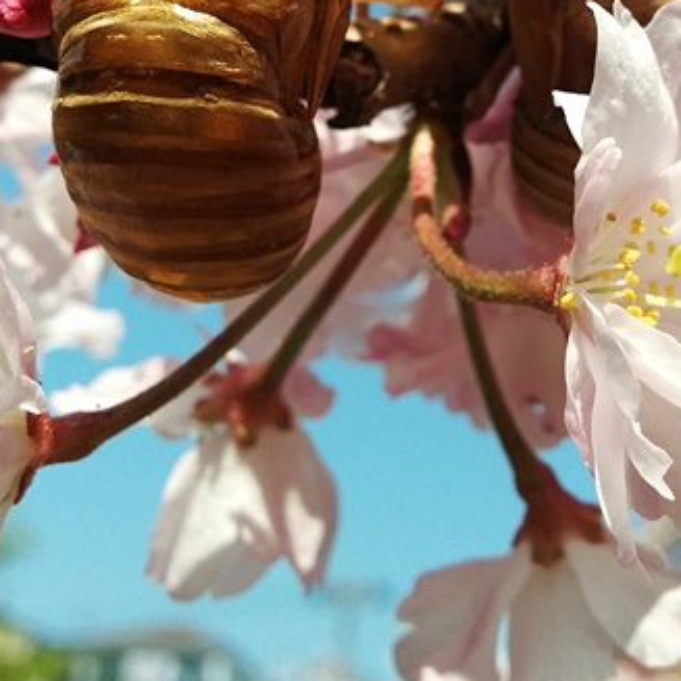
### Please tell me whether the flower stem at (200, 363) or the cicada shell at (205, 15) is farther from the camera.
the flower stem

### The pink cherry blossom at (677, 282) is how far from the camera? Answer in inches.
approximately 5 inches

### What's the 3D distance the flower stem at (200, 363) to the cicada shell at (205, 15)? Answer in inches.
approximately 1 inch

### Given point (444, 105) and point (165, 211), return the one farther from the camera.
point (444, 105)

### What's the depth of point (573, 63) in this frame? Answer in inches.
approximately 5 inches

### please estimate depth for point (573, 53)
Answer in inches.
approximately 5 inches

